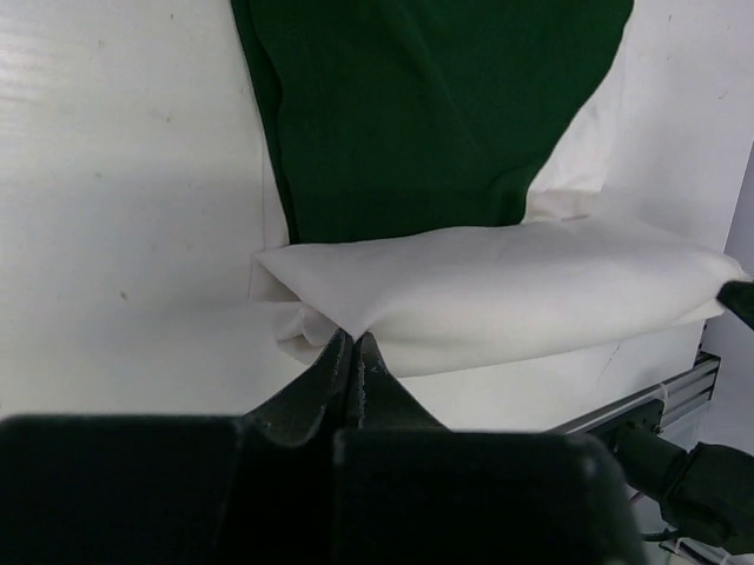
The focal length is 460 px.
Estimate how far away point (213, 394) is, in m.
0.234
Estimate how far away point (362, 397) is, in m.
0.090
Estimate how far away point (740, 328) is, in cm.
65.1
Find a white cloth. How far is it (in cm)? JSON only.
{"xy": [454, 299], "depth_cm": 18.2}
